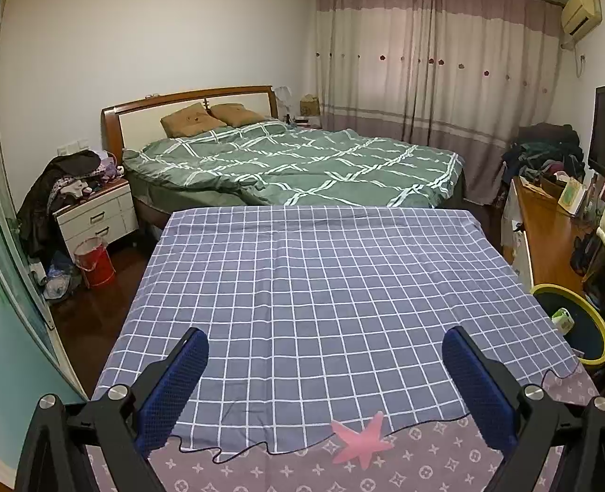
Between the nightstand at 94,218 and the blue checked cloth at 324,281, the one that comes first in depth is the blue checked cloth.
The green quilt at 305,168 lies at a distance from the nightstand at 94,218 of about 1.42 m.
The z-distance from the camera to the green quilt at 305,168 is 1.49 m.
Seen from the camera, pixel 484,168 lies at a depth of 2.52 m.
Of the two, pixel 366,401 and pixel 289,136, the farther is pixel 289,136.
